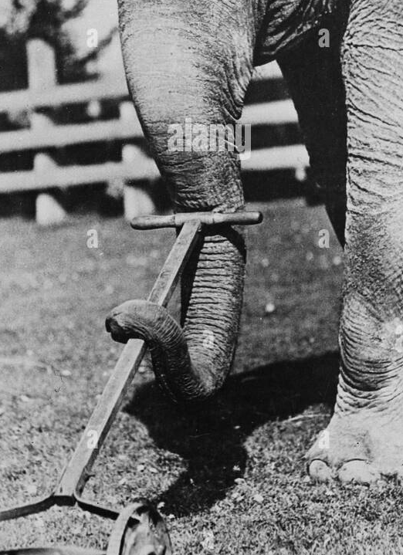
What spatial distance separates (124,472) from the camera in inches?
200

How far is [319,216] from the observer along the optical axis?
10.2 meters

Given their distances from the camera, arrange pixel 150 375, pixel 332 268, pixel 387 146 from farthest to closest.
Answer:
1. pixel 332 268
2. pixel 150 375
3. pixel 387 146

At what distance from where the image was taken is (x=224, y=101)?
432 centimetres

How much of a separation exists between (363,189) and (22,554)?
1.93 meters

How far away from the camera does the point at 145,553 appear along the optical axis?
3.62 metres

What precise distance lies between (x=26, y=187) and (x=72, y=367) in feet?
12.1

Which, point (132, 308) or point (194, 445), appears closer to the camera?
point (132, 308)

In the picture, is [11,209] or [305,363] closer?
[305,363]

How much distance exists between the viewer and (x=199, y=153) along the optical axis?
4266 mm

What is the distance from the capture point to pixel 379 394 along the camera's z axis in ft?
16.0

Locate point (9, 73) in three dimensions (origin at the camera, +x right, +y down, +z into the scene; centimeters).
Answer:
(-157, -166, 1036)

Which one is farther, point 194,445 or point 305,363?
point 305,363

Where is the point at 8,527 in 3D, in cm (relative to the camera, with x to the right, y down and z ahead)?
(-67, 87, 457)

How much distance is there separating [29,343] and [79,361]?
1.64 feet

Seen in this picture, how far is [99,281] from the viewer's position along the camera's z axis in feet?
28.0

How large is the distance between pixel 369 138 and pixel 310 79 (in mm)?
733

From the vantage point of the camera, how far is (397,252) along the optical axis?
4.73 m

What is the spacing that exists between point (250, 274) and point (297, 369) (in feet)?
7.31

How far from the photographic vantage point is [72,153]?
1054 cm

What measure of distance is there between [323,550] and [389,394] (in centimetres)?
82

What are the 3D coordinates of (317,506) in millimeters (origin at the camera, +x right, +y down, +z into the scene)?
(412, 809, 4612)

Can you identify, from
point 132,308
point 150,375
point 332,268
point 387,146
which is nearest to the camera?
point 132,308
